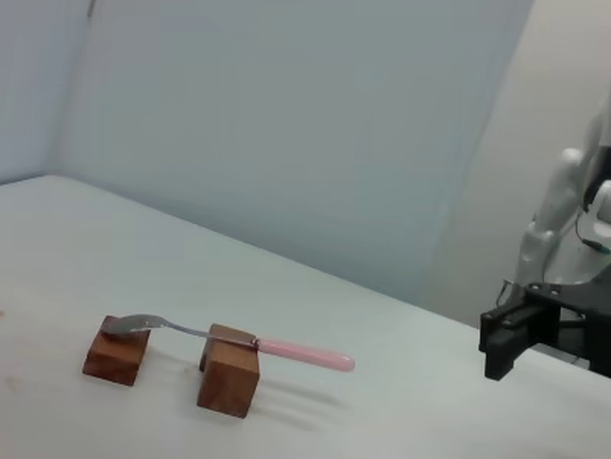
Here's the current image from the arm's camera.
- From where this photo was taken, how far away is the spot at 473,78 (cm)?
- 87.4cm.
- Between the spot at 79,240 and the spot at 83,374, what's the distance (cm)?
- 24.4cm.
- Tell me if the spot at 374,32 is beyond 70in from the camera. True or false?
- False.
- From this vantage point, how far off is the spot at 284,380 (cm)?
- 59.9cm.
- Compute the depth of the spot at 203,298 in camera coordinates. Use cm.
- 70.3cm.
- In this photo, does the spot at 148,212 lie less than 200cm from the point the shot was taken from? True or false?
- True.
